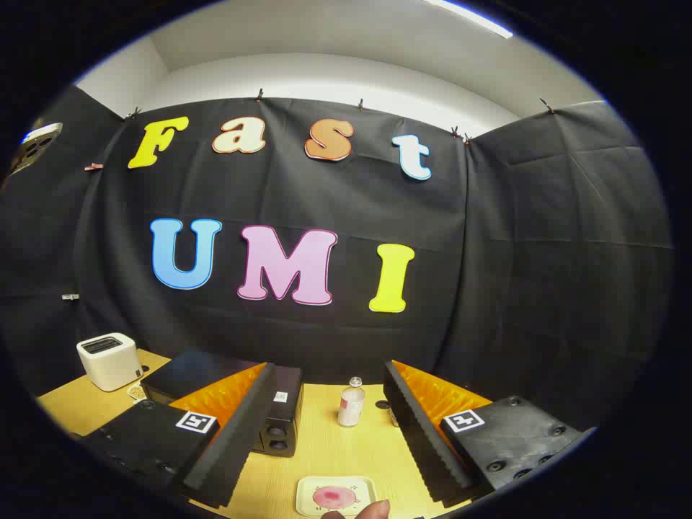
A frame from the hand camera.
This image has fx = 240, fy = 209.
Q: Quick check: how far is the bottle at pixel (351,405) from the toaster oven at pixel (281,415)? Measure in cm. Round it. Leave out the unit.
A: 22
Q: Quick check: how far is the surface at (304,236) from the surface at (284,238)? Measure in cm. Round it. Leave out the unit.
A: 7
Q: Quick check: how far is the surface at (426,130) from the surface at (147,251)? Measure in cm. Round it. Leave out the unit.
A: 142
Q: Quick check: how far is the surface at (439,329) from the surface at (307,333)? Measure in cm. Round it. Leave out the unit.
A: 58
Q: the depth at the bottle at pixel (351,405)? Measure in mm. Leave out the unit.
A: 467
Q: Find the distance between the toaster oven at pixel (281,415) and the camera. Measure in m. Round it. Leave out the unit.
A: 0.31
